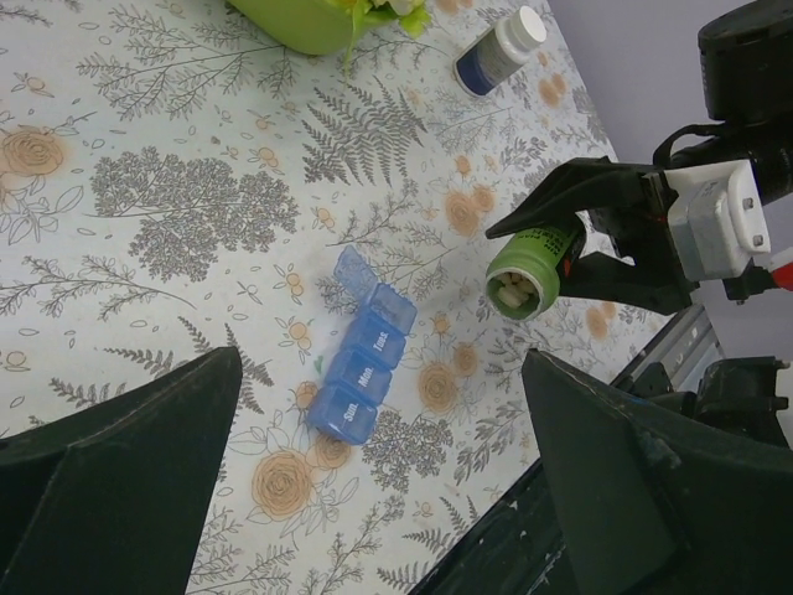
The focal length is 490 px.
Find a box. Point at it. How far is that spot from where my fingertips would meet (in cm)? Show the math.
Where the fingertips would meet: pixel (382, 360), depth ≈ 14.9 cm
Box: pixel (358, 374), depth ≈ 32.6 cm
Ahead = object depth - fingertip depth = 32.6 - 14.9 = 17.7 cm
Right of the fingertips ≈ -1.7 cm
Down from the fingertips ≈ 3.1 cm
Straight-line distance = √(ahead² + right² + down²) = √(17.7² + (-1.7)² + 3.1²) = 18.0 cm
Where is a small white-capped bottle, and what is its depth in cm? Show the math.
Location: (499, 50)
Opposite edges: (486, 35), (519, 69)
Size in pixels = √((519 - 486)² + (69 - 35)²) = 47 px
Actual size ≈ 4.6 cm
Distance = focal length × actual size / size in pixels = 490 × 4.6 / 47 = 48.0 cm
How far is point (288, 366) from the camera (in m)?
0.323
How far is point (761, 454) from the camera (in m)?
0.070
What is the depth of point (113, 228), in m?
0.281
